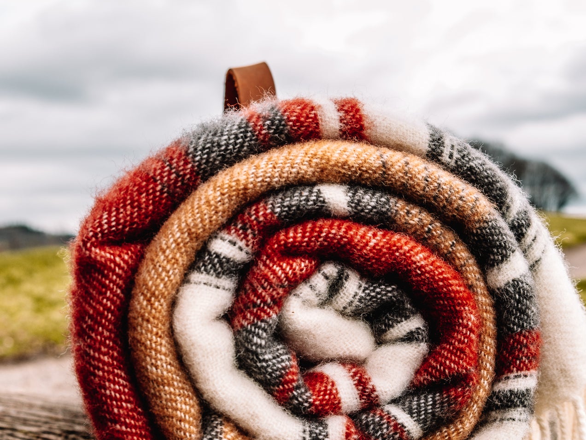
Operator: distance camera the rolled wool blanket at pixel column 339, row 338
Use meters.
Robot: 0.409
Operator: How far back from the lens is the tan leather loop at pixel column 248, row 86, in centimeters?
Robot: 46.7
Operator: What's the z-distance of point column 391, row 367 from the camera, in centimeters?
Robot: 40.9
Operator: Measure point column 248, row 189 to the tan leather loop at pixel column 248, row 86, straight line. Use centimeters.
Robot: 10.0
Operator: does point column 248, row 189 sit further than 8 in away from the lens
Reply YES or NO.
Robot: YES
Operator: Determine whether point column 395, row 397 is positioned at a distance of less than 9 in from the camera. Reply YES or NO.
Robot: NO
